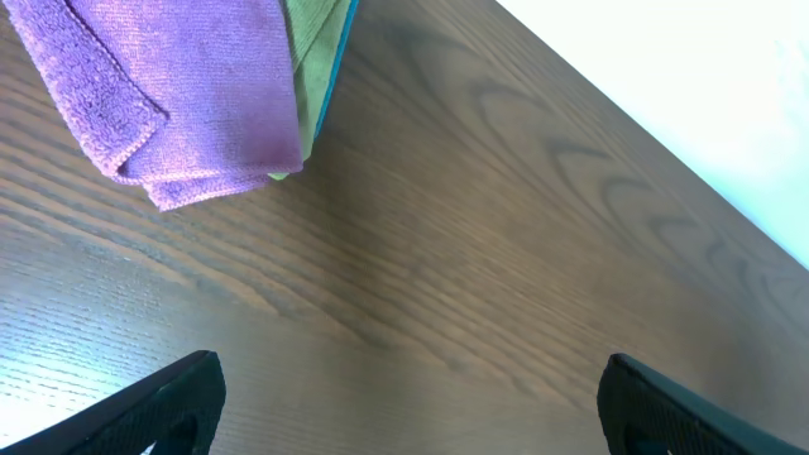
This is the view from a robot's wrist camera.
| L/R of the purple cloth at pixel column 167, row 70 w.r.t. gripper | left |
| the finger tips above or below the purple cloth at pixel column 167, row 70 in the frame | below |
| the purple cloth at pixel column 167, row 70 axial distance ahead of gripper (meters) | 0.138 |
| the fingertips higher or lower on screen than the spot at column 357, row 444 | higher |
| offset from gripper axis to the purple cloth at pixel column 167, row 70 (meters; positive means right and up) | -0.115, 0.054 |
